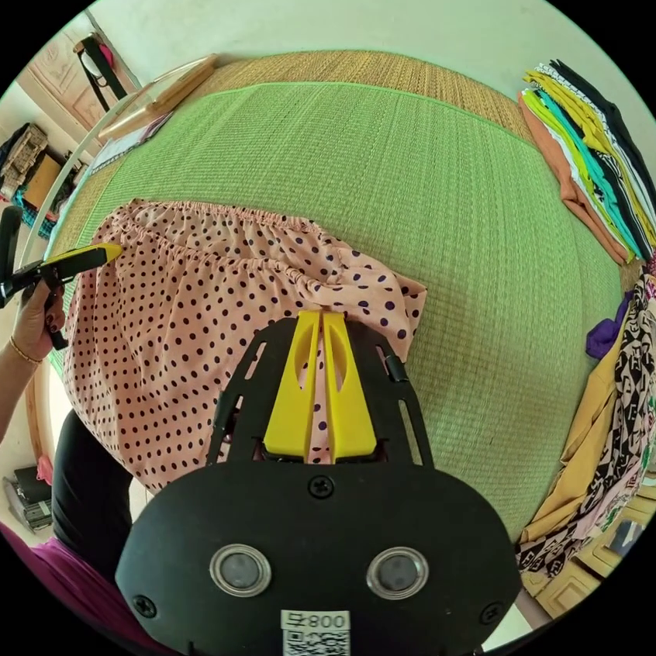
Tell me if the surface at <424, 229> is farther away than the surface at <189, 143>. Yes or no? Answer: No.
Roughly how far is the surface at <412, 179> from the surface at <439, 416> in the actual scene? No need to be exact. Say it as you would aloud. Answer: Two hundred eighty-four millimetres.
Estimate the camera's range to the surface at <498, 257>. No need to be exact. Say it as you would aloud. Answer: Two hundred eleven millimetres.
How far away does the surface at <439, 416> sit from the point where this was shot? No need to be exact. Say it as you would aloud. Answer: One hundred ninety-five millimetres.
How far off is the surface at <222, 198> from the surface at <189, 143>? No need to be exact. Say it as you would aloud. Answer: Two hundred twenty-three millimetres.
